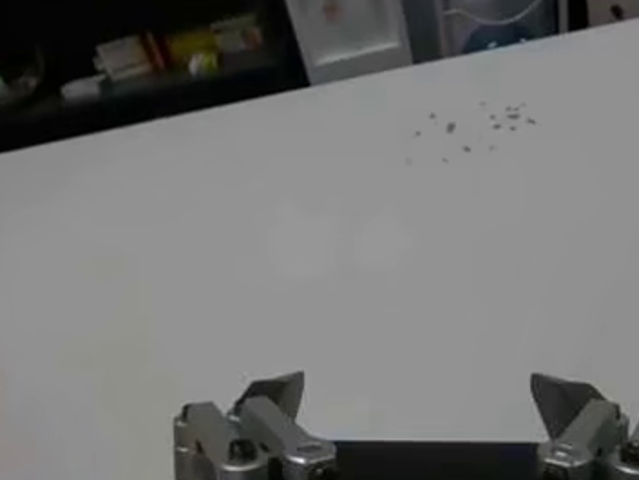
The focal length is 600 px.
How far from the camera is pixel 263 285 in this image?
0.425m

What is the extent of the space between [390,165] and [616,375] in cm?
26.9

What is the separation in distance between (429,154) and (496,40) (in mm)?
1362

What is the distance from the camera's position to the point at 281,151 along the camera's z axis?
1.888 feet

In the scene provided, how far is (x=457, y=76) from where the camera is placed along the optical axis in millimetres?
600

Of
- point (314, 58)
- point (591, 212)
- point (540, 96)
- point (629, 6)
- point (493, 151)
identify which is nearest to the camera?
point (591, 212)

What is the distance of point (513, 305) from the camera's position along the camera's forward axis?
34.3cm

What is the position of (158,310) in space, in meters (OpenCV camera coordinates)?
(-0.112, 0.050, 0.437)

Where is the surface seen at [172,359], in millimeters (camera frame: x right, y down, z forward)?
(-92, 76, 393)

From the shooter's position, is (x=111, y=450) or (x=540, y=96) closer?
(x=111, y=450)

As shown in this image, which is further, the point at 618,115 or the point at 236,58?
the point at 236,58

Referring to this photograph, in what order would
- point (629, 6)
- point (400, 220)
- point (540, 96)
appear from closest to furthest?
point (400, 220)
point (540, 96)
point (629, 6)

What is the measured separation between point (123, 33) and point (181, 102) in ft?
0.946

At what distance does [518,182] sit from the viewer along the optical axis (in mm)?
434

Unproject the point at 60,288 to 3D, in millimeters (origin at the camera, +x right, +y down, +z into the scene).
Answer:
(-201, 39, 497)

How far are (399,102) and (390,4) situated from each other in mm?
1098

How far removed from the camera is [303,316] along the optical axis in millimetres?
390

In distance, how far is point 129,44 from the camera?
76.80 inches

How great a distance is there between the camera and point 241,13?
1.926 m

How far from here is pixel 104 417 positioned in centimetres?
37.1

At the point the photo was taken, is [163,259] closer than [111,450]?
No

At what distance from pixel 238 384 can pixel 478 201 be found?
0.211 m

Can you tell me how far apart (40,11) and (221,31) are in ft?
1.981
